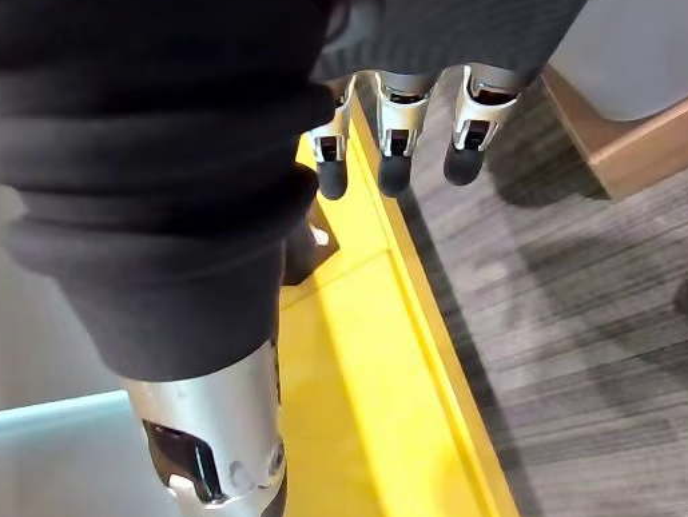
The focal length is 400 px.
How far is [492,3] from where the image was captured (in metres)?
0.068

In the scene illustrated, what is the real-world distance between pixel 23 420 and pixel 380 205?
2.682ft

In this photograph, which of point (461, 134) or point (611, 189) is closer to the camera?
point (461, 134)

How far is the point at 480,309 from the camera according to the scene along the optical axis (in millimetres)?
661

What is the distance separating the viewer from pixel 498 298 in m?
0.646

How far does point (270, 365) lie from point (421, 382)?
44.5 centimetres

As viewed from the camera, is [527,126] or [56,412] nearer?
[527,126]

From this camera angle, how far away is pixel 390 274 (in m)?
0.522

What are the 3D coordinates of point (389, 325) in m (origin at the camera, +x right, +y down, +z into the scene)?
(0.059, 0.085, 0.516)

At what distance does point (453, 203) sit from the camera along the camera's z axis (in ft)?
2.309

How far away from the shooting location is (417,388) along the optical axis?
1.605 ft

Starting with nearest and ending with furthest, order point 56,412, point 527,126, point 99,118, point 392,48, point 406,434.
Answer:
1. point 99,118
2. point 392,48
3. point 406,434
4. point 527,126
5. point 56,412

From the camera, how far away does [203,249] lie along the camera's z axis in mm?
53

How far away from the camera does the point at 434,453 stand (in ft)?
1.541

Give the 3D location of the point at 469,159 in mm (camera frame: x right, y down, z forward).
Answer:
(52, -41, 174)

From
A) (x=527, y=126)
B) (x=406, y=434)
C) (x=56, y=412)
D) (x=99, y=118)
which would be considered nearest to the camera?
(x=99, y=118)

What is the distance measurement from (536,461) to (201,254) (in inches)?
27.12

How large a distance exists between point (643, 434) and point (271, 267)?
648 millimetres

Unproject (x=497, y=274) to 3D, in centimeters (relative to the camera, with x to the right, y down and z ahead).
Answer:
(24.3, 2.5, 65.1)

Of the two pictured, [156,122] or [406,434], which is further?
[406,434]

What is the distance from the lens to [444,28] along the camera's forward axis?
71 mm

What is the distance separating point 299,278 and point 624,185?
1.392ft

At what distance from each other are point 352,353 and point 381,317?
0.068 meters
